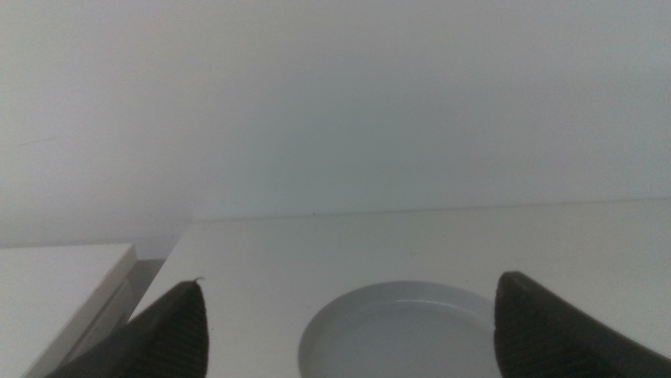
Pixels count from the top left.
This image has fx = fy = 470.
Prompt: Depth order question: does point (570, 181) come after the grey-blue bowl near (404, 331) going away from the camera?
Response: yes

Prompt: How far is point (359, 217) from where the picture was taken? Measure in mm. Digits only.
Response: 652

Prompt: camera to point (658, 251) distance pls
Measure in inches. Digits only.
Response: 20.7

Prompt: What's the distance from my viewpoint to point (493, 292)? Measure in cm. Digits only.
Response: 47.0

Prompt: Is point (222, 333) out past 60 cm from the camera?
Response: no

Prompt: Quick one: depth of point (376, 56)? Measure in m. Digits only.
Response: 0.577

